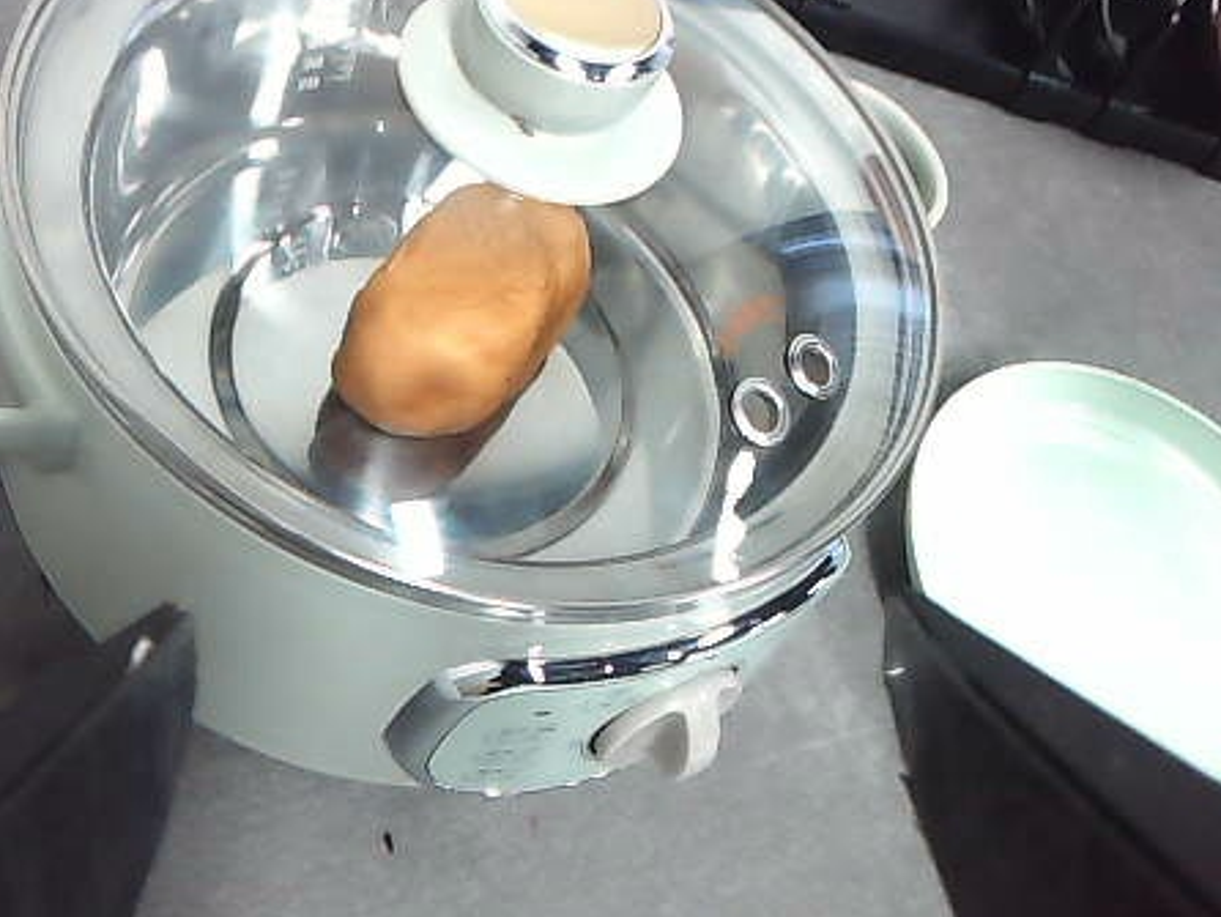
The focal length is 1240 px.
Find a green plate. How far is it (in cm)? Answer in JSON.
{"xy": [1090, 524], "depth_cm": 50.1}
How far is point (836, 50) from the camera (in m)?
0.634
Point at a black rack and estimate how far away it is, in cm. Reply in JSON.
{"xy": [945, 6], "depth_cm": 67.4}
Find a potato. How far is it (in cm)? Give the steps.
Pixel: (458, 321)
Edges: (393, 257), (540, 367)
Size in pixels = √((540 - 393)² + (367 - 257)²) = 184 px
Physical size ≈ 5.3 cm
Distance = focal length × physical size / size in pixels = 1240 × 5.3 / 184 = 35.7 cm
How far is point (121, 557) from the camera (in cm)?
28.4
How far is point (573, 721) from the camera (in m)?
0.285
